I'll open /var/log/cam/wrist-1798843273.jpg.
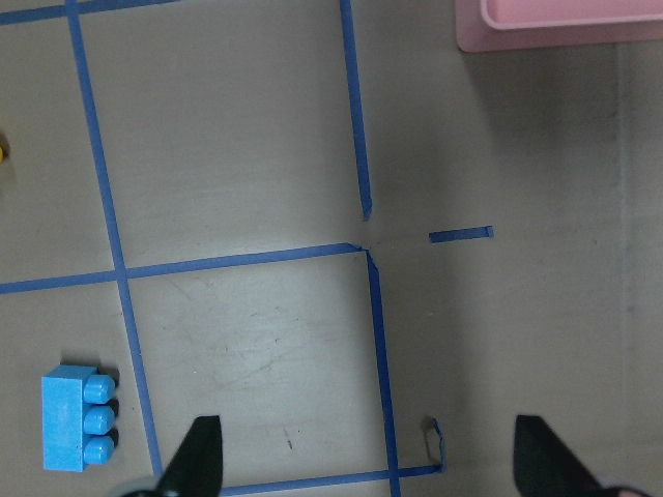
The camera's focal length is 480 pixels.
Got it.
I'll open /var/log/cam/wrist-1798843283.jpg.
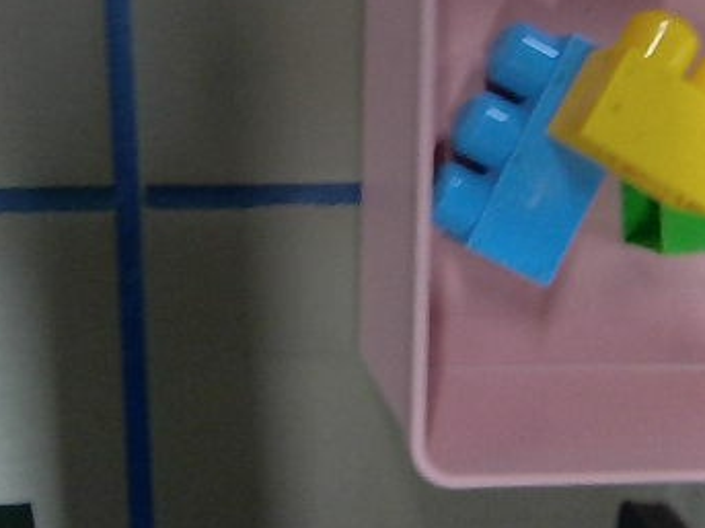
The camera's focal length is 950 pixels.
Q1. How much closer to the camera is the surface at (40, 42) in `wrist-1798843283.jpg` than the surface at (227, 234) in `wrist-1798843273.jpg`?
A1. 94 millimeters.

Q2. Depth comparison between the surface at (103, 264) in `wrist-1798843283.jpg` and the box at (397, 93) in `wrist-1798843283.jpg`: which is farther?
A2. The surface at (103, 264) in `wrist-1798843283.jpg`.

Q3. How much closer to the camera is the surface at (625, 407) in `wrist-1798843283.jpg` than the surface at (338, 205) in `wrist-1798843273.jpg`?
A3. 59 millimeters.

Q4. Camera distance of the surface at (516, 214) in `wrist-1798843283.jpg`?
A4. Approximately 378 millimeters.

